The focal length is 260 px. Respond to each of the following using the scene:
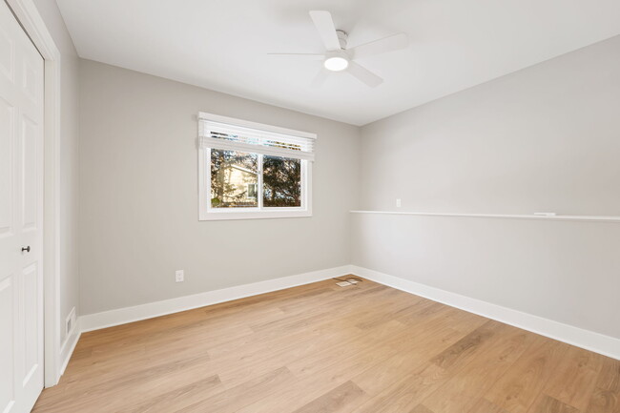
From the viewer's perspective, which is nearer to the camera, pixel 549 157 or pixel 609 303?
pixel 609 303

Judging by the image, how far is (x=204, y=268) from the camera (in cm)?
291

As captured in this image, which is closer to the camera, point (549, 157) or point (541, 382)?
point (541, 382)

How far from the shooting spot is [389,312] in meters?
2.75

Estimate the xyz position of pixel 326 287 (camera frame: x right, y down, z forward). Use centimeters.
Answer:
(23, 111, 356)

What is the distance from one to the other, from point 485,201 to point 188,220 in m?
3.23

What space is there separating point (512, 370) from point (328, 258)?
8.15ft

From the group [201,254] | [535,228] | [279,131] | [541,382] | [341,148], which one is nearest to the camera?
[541,382]

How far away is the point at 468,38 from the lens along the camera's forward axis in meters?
2.09

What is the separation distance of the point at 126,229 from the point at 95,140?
849mm

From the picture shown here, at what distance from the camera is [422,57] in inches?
92.8

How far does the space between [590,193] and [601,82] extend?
2.98ft

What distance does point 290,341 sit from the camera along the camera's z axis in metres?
2.17

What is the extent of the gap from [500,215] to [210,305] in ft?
10.5

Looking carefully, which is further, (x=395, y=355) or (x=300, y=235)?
(x=300, y=235)

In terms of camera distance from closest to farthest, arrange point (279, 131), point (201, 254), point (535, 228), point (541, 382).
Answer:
1. point (541, 382)
2. point (535, 228)
3. point (201, 254)
4. point (279, 131)

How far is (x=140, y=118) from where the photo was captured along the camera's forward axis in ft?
8.45

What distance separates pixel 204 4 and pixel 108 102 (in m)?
1.41

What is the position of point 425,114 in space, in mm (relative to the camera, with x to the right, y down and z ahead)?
(1504, -1188, 3377)

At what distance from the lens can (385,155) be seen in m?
3.92

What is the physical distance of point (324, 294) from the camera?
3.30 meters

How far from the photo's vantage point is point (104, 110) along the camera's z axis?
241 centimetres

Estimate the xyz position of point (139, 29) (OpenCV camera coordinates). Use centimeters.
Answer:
(-130, -135, 198)
